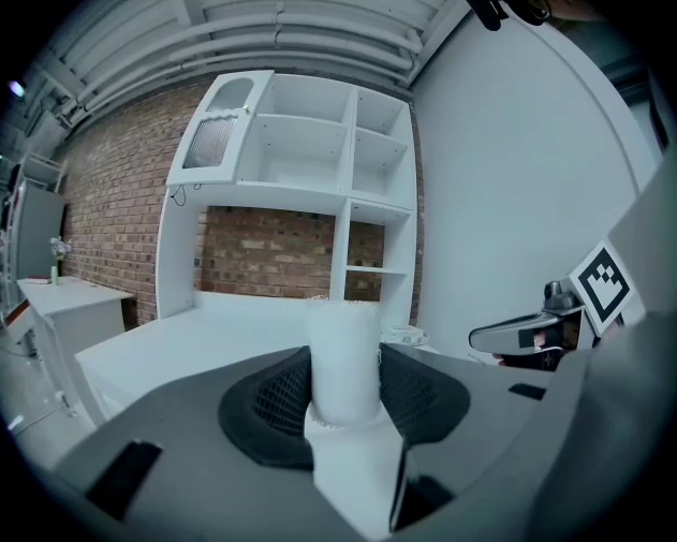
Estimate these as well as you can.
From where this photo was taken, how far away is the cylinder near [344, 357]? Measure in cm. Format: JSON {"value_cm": 8.0}
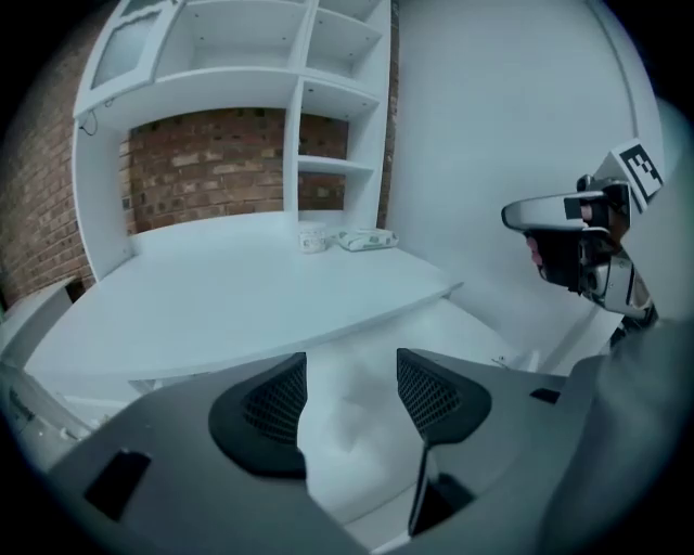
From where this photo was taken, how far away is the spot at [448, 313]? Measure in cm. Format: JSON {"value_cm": 36.0}
